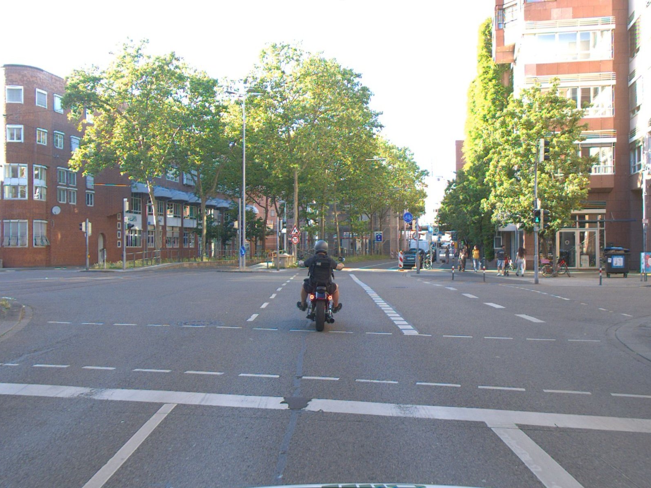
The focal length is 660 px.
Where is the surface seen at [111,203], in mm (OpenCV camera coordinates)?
(-23731, -4260, 73382)

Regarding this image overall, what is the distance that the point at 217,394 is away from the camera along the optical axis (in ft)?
22.5

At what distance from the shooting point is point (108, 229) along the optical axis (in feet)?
241

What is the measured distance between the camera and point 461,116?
74.4 metres

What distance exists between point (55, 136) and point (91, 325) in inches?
2234

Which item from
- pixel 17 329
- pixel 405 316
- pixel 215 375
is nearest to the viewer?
pixel 215 375

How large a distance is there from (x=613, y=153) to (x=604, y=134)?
58.8 inches

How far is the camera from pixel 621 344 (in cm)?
1047

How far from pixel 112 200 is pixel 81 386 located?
6977 cm

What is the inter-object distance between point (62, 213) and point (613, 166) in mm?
50000

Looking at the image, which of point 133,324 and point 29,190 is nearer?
point 133,324

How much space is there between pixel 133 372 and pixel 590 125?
116ft

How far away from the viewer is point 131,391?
6926 millimetres

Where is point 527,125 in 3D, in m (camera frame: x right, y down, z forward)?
(11.90, -6.64, 38.36)

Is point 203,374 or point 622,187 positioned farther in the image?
point 622,187

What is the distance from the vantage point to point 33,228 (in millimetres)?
60939

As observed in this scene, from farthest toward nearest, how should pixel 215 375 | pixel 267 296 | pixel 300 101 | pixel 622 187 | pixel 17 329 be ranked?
1. pixel 300 101
2. pixel 622 187
3. pixel 267 296
4. pixel 17 329
5. pixel 215 375

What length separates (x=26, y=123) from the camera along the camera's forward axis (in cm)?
6068

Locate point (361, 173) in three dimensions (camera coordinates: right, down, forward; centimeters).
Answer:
(437, -812, 7851)

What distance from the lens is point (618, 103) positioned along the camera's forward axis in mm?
42594

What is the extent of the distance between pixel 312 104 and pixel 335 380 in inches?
1852

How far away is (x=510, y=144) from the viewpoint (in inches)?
1509

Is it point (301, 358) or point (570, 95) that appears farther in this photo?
point (570, 95)
